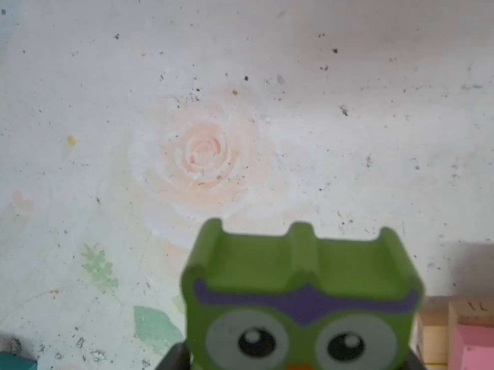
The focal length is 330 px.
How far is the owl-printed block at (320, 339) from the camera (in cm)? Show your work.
Actual size ≈ 4.6 cm
Endpoints: (187, 335), (407, 342)
Size in pixels = √((407 − 187)² + (342 − 335)²) = 220 px
Depth = focal length × actual size ÷ size in pixels = 330 × 4.6 ÷ 220 = 6.9 cm
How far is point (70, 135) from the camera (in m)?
0.212
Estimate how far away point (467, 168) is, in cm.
18.7
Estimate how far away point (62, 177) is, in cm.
21.9
